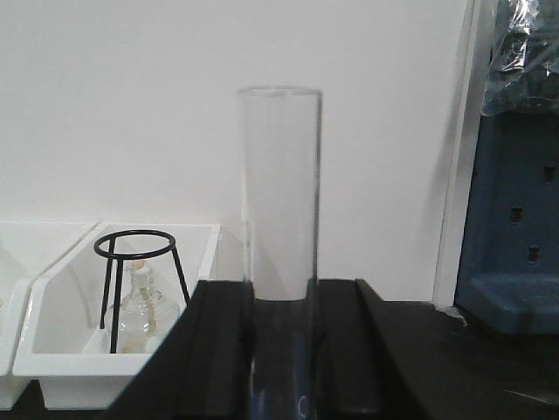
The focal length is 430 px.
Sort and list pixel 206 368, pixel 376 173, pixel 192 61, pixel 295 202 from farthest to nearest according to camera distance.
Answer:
pixel 376 173, pixel 192 61, pixel 295 202, pixel 206 368

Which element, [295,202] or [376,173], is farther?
[376,173]

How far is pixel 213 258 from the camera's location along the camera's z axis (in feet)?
1.584

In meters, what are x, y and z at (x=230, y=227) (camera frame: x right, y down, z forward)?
(-0.065, 0.044, 0.593)

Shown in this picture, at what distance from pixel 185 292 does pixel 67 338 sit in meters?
0.126

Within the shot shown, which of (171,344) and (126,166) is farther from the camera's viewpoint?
(126,166)

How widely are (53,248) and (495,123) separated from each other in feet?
1.940

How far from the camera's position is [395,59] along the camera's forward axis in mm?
556

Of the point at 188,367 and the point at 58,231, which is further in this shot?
the point at 58,231

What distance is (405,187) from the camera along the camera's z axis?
0.597 meters

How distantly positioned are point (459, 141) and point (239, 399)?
568mm

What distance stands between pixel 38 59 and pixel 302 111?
0.537 metres

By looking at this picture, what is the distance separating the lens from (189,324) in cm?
9.4

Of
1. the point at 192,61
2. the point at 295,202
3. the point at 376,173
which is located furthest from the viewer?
the point at 376,173

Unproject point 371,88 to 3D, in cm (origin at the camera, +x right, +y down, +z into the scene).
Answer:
(12.2, -13.9, 56.2)

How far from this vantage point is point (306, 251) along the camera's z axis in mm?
104

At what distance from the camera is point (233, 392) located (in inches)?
2.91

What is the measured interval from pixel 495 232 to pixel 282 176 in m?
0.574

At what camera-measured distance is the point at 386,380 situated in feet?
0.261

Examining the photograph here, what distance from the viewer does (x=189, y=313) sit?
0.098 meters

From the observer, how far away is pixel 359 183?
59.1 centimetres

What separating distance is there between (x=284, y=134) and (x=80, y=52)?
1.690 feet

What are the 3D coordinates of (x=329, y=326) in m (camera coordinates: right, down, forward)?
(0.011, 0.028, 0.092)
